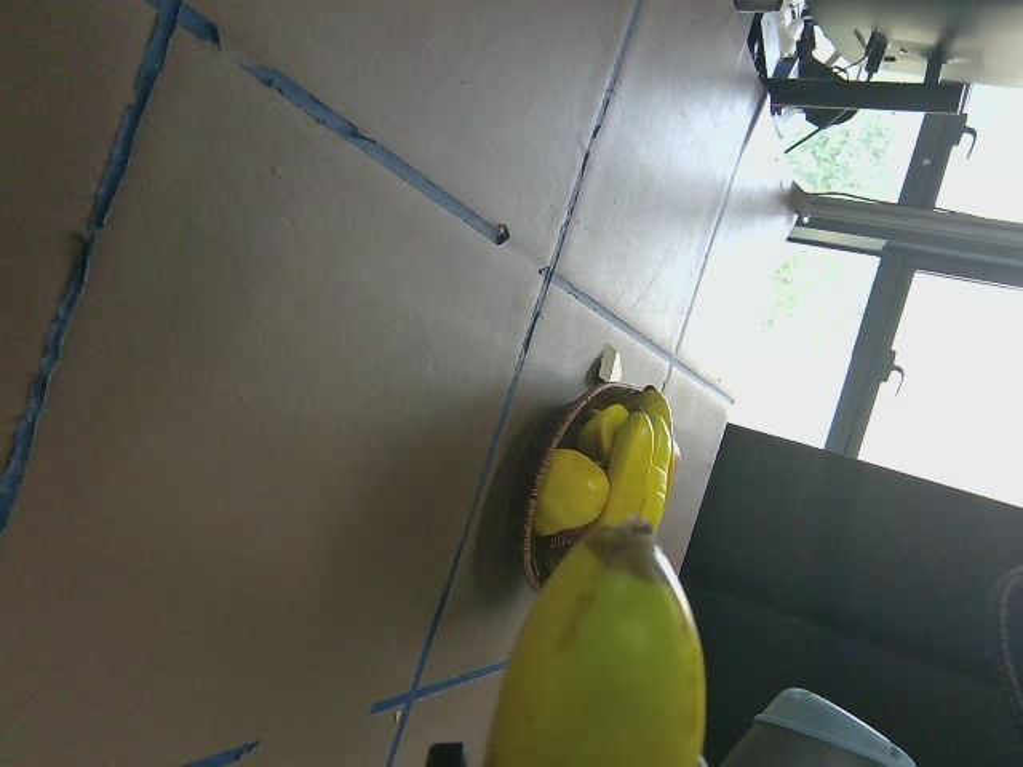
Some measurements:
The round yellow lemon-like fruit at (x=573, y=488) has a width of 6.6cm.
